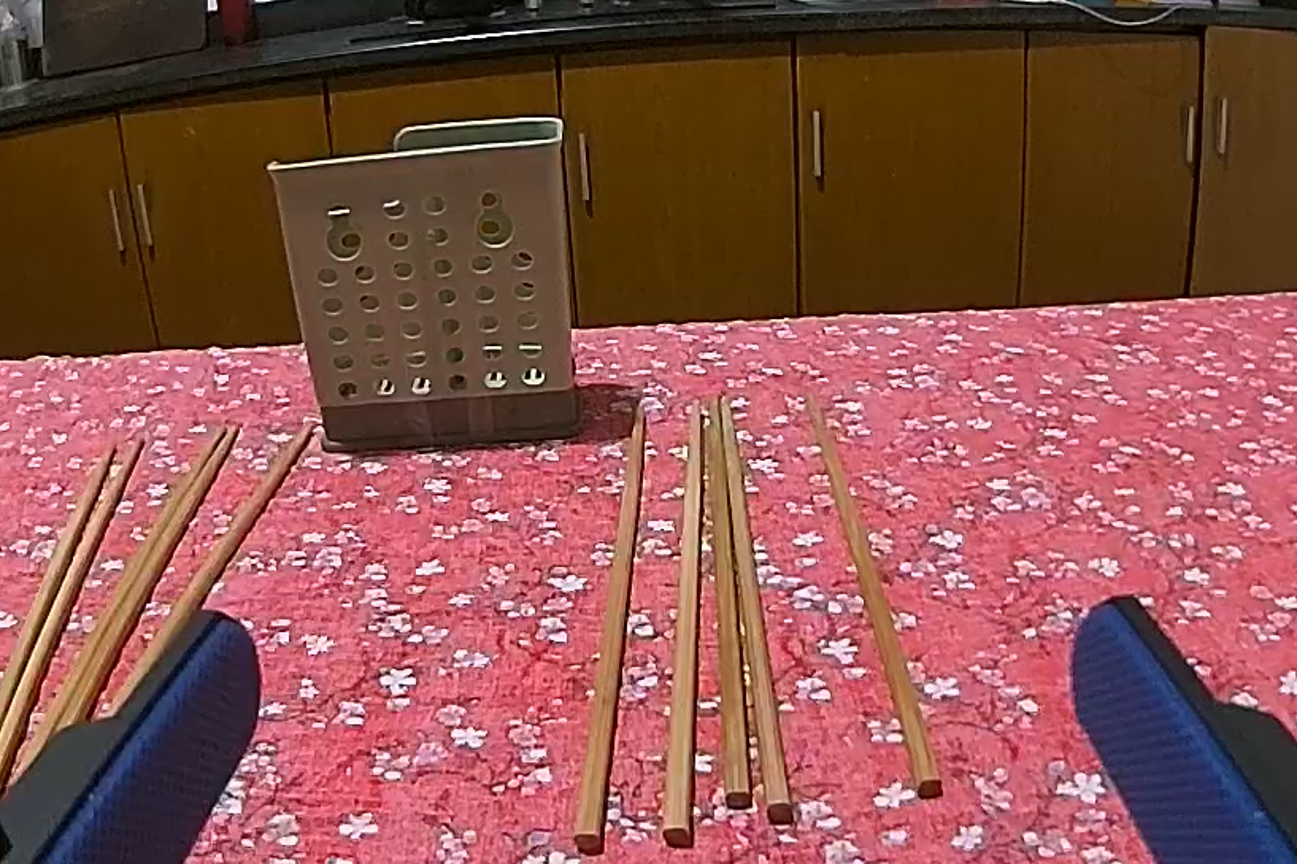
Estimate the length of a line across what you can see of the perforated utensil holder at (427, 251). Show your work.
Actual span: about 13.2 cm
Opposite edges: (294, 293), (569, 276)
Span in the image = sqrt((569 - 294)^2 + (293 - 276)^2) = 276 px
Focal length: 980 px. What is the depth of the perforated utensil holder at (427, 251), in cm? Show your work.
Depth = focal length * actual span / span in the image = 980 * 13.2 / 276 = 46.9 cm
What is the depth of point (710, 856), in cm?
23.4
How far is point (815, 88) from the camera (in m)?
1.579
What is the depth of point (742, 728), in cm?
27.5
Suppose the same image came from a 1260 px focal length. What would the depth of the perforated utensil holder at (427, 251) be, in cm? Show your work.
Depth = focal length * actual span / span in the image = 1260 * 13.2 / 276 = 60.3 cm
